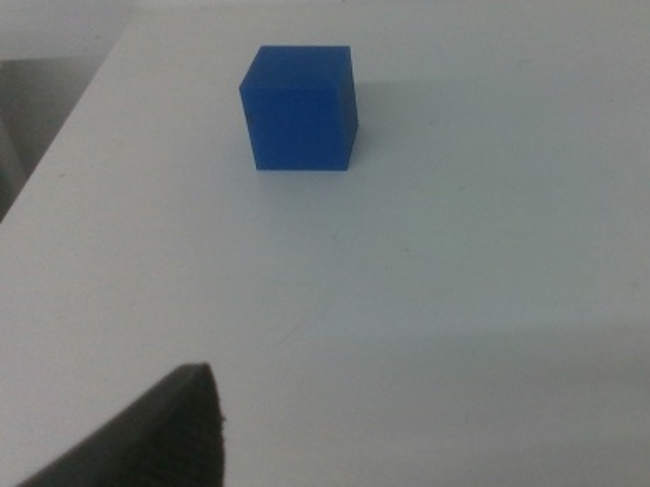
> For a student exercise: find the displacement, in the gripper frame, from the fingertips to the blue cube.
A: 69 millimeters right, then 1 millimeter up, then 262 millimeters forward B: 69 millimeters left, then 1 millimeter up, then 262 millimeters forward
B
